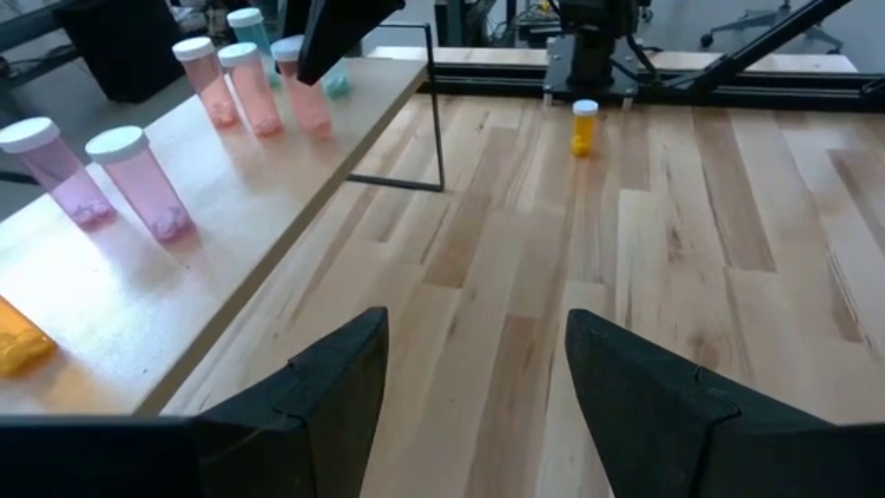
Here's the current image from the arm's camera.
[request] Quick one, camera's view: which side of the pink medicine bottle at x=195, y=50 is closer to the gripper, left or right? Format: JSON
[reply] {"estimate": "right"}
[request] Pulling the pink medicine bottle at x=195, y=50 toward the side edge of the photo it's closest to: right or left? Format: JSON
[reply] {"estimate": "left"}
